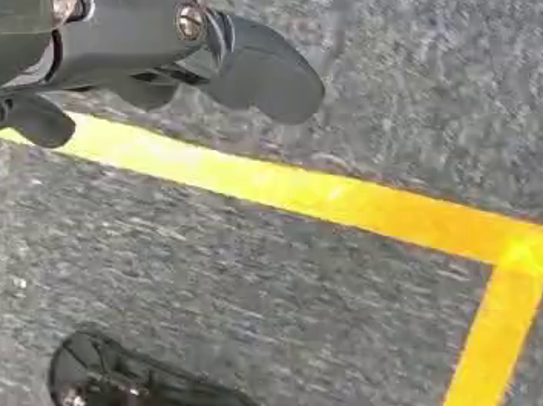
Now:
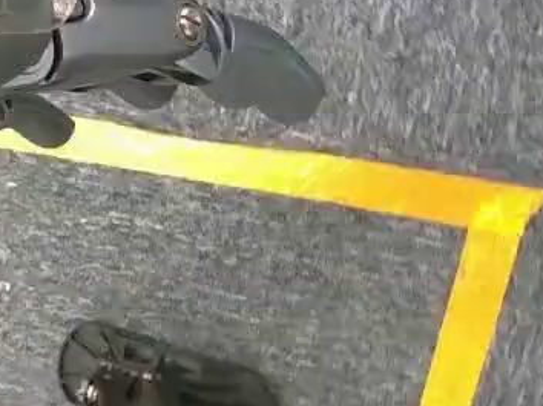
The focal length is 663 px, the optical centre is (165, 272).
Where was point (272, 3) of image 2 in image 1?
[315, 24]
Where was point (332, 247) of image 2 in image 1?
[353, 273]
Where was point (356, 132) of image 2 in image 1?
[389, 159]
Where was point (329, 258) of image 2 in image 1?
[349, 283]
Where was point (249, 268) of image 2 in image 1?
[268, 287]
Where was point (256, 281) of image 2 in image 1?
[274, 300]
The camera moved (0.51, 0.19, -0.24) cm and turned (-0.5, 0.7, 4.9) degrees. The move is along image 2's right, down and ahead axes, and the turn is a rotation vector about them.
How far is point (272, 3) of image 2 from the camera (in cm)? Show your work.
Same point in image 1: (315, 24)
Lens distortion: small
Without the rotation = (315, 24) rotated by (0.5, -0.7, -4.9) degrees = (285, 6)
Disparity in x = 285 − 272 = 13 px
Pixels from centre = 285 − 165 = 120 px
Depth = (focal length × move right − pixels from centre × move ahead) / disparity = (663 × 0.51 − 120 × (-0.24)) / 13 = (338.13 − (-28.8)) / 13 = 366.93 / 13 = 28.2 cm
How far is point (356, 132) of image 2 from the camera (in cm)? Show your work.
Same point in image 1: (389, 159)
Lens distortion: small
Without the rotation = (389, 159) rotated by (0.5, -0.7, -4.9) degrees = (370, 135)
Disparity in x = 370 − 356 = 14 px
Pixels from centre = 370 − 165 = 205 px
Depth = (focal length × move right − pixels from centre × move ahead) / disparity = (663 × 0.51 − 205 × (-0.24)) / 14 = (338.13 − (-49.2)) / 14 = 387.33 / 14 = 27.7 cm
